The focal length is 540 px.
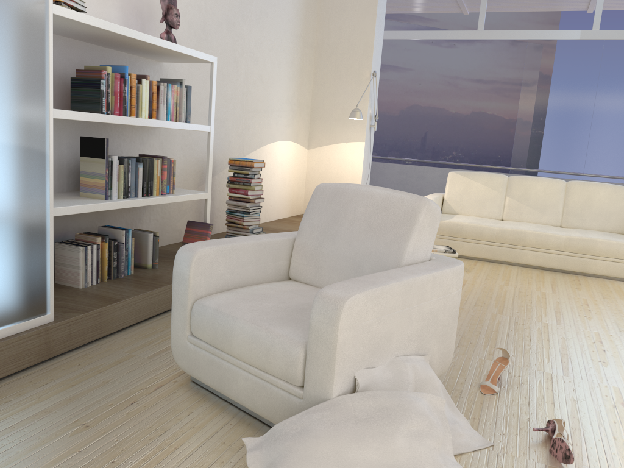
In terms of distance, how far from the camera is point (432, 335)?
215cm

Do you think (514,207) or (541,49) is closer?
(514,207)

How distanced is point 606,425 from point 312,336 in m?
1.33

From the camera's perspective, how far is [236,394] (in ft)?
6.70

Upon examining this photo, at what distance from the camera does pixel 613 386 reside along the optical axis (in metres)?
2.58

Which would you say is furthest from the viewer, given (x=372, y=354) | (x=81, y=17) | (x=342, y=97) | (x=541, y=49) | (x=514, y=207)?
(x=541, y=49)

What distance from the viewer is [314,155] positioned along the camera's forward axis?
6518 millimetres

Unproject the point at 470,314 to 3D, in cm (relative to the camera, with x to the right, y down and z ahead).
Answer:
(104, 53, 356)

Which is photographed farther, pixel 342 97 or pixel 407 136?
pixel 407 136

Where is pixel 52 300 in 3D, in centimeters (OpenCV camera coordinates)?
(-114, 29, 238)

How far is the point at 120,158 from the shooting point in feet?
10.2

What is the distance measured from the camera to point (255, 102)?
5204 mm

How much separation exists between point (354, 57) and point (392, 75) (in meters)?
7.15

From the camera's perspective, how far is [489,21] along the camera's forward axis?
45.7 feet

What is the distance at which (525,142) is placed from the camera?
8003 mm

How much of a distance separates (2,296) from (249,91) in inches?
133

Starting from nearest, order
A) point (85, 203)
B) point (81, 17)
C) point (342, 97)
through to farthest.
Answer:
point (81, 17) → point (85, 203) → point (342, 97)

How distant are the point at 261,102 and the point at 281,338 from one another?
3835mm

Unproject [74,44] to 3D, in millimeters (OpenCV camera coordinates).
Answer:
(-1379, -1103, 3140)

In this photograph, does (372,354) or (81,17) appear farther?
(81,17)

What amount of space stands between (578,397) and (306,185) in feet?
15.0

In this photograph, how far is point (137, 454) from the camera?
1.74m

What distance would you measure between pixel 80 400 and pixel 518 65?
14.3m
